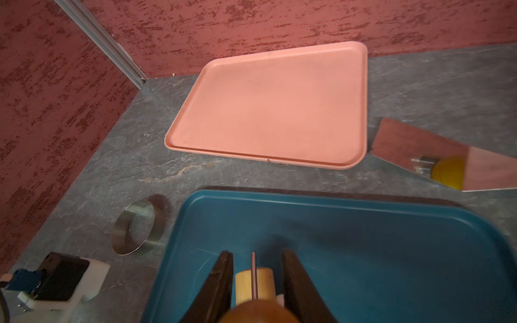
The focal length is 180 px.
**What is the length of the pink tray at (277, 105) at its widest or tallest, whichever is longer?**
About 38.3 centimeters

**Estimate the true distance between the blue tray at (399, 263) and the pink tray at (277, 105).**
About 27.9 centimeters

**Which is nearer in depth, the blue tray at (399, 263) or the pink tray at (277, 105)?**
The blue tray

